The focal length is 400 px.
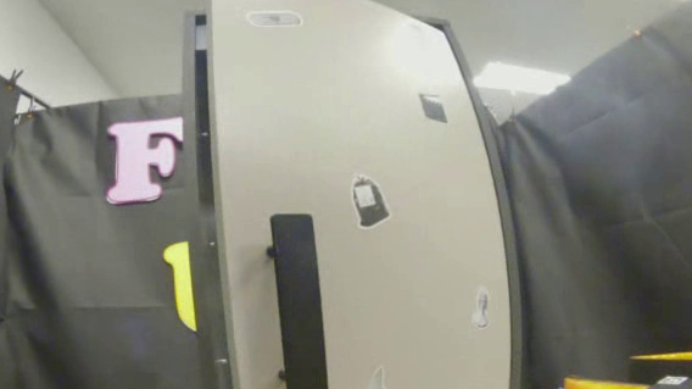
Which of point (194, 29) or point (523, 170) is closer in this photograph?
point (194, 29)

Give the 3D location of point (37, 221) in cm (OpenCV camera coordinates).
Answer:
(-97.4, 5.6, 95.9)

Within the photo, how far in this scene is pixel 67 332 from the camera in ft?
2.790

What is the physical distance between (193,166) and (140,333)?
0.817m

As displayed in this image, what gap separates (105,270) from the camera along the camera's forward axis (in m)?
0.987

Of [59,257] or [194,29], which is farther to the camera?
[59,257]

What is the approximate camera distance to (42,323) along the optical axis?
82.8cm

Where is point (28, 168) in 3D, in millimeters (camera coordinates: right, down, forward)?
(-1073, -156, 1023)

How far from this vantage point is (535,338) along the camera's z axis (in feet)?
3.380

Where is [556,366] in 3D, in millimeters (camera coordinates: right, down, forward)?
(661, 530, 942)

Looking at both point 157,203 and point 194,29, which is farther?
point 157,203

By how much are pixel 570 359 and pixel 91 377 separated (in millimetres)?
1417

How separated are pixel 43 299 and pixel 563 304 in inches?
62.44

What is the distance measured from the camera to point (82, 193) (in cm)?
107.3

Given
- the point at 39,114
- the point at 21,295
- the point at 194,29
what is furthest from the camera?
the point at 39,114

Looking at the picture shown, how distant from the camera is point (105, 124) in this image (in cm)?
122.7

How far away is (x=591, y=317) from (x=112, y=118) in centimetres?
177.7

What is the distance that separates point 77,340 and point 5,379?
284 mm

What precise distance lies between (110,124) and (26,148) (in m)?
0.339

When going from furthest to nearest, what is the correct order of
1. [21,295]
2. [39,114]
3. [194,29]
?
[39,114] > [21,295] > [194,29]

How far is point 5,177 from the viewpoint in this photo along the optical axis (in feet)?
3.178

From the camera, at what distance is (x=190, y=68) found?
0.471 m

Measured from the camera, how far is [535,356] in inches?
39.50
